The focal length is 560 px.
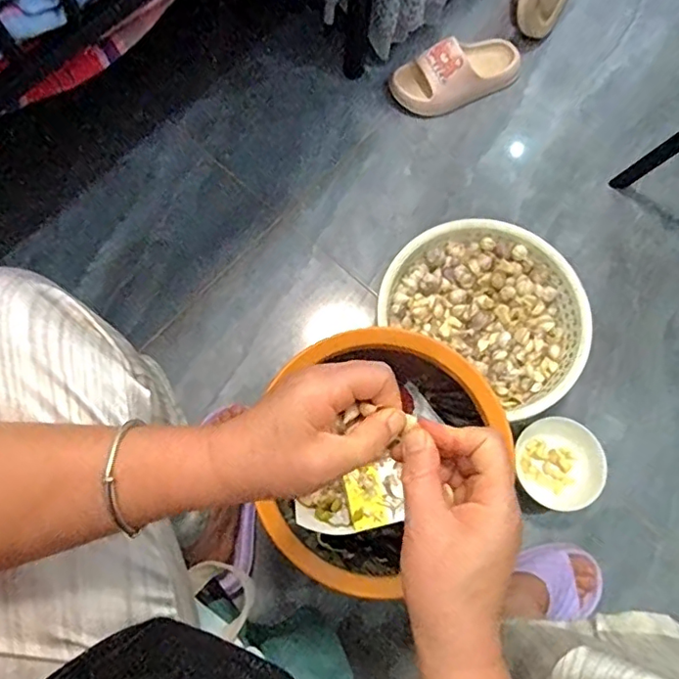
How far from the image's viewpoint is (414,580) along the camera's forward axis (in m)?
0.30

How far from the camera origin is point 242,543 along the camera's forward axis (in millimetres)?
761

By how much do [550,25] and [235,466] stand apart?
1.07m

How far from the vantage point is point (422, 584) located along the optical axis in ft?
0.99

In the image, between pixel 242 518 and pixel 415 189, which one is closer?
pixel 242 518

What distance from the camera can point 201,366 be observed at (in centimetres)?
88.0

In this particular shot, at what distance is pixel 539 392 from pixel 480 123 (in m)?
0.50

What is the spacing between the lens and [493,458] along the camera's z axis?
0.32m

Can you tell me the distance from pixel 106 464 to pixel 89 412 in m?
0.09

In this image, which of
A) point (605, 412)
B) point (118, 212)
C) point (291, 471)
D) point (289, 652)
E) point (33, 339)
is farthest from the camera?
point (118, 212)

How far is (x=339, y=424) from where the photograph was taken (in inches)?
13.46

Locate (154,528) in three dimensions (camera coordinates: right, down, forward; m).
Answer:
(-0.145, 0.148, 0.438)

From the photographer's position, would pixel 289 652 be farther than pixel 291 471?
Yes

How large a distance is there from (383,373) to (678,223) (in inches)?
32.65

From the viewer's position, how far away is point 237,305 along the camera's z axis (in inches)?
35.62

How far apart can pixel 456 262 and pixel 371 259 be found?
15.2 centimetres

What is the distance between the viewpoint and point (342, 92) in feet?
3.30

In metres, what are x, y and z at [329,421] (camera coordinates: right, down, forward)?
(-0.006, 0.048, 0.327)

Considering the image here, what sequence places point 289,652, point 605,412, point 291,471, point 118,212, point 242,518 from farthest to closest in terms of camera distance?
point 118,212 → point 605,412 → point 242,518 → point 289,652 → point 291,471

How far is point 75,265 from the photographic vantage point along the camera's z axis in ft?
3.00

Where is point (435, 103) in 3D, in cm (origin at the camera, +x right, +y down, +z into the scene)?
(16.6, -40.8, 96.9)

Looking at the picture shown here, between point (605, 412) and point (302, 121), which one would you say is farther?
point (302, 121)

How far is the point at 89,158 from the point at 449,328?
0.66 m
